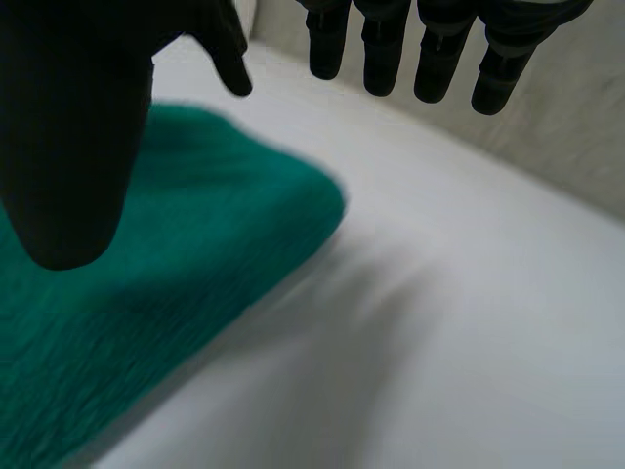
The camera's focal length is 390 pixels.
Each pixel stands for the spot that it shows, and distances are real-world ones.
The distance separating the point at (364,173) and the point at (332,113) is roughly 0.185 m.
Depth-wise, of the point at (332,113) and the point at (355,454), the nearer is the point at (355,454).
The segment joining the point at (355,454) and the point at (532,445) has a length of 0.090 m.
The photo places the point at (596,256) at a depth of 0.387 m.
